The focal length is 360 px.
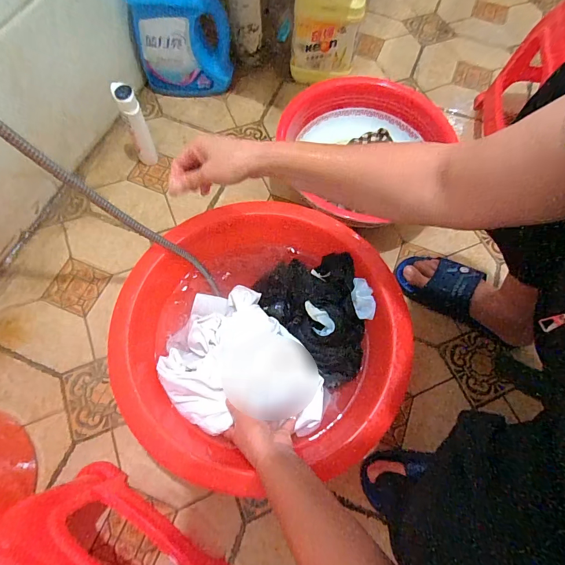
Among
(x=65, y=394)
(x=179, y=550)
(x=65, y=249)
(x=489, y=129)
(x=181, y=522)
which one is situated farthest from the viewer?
(x=489, y=129)

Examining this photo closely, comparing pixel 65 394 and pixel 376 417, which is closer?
pixel 376 417

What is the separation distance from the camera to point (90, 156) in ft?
2.60

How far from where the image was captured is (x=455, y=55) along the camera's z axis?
0.96 metres

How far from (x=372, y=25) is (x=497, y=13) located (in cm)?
36.5

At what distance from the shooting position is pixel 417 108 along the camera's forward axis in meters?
0.78

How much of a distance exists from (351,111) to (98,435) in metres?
0.80

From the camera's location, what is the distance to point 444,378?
64.4cm

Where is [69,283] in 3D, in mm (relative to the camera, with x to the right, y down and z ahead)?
(-404, 3, 686)

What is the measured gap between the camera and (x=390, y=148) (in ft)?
1.32

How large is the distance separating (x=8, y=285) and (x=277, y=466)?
0.61 m

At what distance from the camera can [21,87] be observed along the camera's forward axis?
60.9 cm

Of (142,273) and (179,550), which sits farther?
(142,273)

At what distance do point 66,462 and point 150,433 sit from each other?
198 mm

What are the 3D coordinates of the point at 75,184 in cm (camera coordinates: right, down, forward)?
(-25.5, -12.1, 44.5)

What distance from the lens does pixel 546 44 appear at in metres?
0.72

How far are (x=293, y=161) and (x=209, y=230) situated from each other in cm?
23.8

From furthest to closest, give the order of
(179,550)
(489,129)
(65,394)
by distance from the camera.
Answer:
(489,129) > (65,394) > (179,550)

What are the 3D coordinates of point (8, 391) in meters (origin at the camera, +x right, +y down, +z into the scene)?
(-0.460, 0.183, 0.606)

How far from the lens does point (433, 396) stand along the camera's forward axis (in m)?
0.63

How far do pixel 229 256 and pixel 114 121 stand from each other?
0.45 meters

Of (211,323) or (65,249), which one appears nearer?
(211,323)

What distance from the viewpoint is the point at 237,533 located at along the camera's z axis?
553 millimetres
